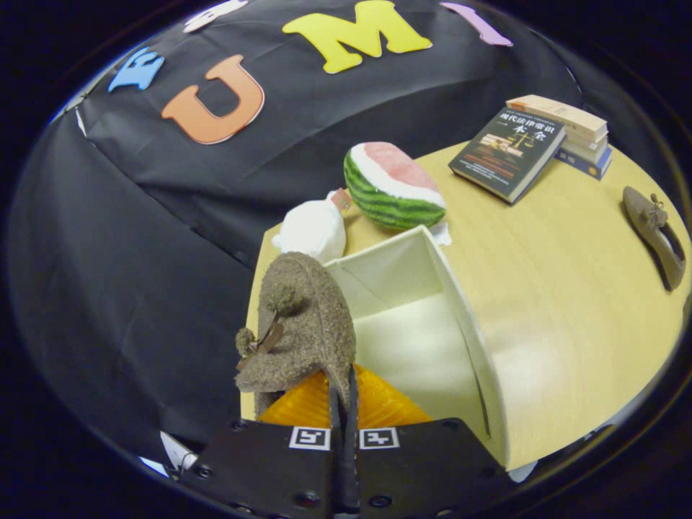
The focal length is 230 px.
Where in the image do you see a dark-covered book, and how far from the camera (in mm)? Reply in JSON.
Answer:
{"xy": [508, 153], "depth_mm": 325}

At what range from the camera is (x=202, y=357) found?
66.3cm

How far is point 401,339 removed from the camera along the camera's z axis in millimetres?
299

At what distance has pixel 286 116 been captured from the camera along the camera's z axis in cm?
52.7

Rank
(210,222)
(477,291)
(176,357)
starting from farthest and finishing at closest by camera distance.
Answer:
(210,222) → (176,357) → (477,291)

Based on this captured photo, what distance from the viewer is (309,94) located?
1.568 ft

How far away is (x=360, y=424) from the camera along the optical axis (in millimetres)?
70

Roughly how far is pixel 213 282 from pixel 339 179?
25.43 inches

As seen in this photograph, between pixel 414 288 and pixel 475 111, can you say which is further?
pixel 475 111

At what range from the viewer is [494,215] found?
352 mm

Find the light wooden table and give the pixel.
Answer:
[569,288]

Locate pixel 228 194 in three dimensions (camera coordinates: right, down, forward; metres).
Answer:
(-0.410, -0.260, 0.703)

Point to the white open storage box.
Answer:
(461, 316)

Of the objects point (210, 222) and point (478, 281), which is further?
point (210, 222)

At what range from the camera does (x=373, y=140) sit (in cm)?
60.2

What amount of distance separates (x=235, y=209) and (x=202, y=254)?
0.25 m

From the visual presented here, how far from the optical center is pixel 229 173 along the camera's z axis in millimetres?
644

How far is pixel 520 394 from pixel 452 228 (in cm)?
33.3

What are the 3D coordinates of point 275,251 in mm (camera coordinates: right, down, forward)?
(-201, -28, 645)

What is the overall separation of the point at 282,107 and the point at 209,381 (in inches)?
42.91
